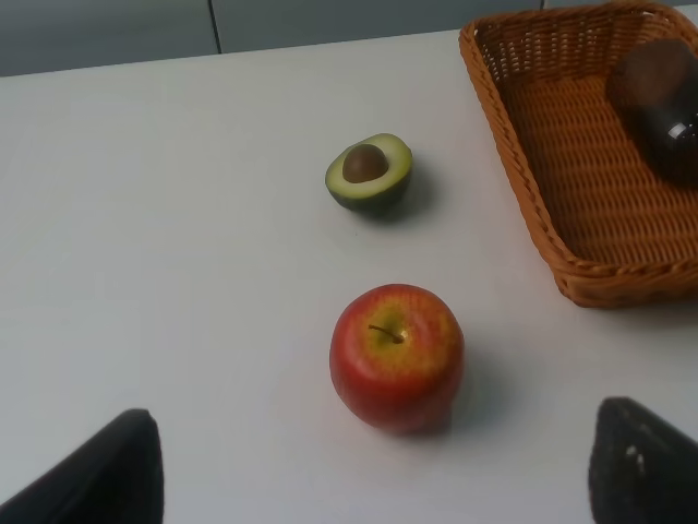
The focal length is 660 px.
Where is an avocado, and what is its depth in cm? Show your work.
Position in the image: (370, 170)
Edge pixels: (346, 148), (398, 200)
Apparent span = √((398 − 346)² + (200 − 148)²) = 74 px
Real span ≈ 5.5 cm
Distance = focal length × real span / apparent span = 660 × 5.5 / 74 = 49.1 cm
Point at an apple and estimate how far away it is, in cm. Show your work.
Position in the image: (398, 356)
Edge pixels: (373, 427), (420, 288)
Apparent span = √((420 − 373)² + (427 − 288)²) = 147 px
Real span ≈ 8.2 cm
Distance = focal length × real span / apparent span = 660 × 8.2 / 147 = 36.8 cm
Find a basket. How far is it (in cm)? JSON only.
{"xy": [578, 164], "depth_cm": 52.0}
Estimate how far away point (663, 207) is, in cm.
49.0
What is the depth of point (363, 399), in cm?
35.7
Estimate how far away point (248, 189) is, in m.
0.521
